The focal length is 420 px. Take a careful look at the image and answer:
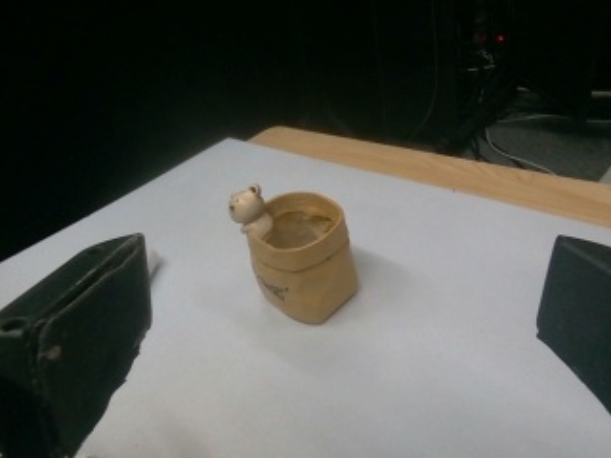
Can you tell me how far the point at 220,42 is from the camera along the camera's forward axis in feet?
4.070

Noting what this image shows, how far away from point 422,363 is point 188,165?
477 millimetres

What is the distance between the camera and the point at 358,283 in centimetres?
34.7

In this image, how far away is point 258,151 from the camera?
2.006 ft

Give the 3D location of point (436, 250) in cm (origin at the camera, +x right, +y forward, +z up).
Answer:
(11.3, 35.9, -1.9)

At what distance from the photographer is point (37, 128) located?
923 mm

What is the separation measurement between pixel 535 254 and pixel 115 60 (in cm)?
104.6

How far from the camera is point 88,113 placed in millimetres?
994

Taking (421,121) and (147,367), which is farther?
(421,121)

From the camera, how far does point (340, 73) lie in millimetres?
1594

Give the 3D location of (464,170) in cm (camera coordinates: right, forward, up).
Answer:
(18.7, 48.7, 6.8)

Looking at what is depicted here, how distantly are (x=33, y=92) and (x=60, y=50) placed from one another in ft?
0.375

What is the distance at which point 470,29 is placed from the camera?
1738mm

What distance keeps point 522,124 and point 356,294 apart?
178.5 centimetres

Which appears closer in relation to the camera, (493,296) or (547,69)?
(493,296)

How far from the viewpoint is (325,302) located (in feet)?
1.009

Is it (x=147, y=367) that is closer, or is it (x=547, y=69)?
(x=147, y=367)
